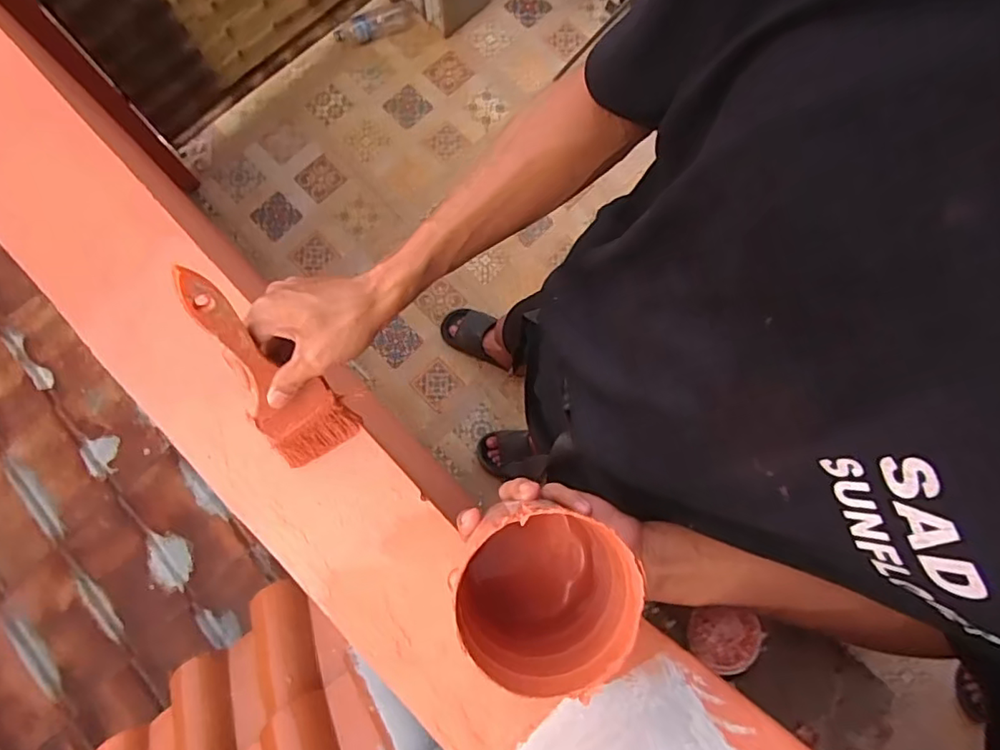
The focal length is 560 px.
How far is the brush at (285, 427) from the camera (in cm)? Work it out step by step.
Opposite edges: (173, 268), (339, 446)
Physical size across the line of sight ≈ 18.2 cm
Size in pixels = √((339 - 173)² + (446 - 268)²) = 243 px
Distance = focal length × physical size / size in pixels = 560 × 18.2 / 243 = 41.9 cm
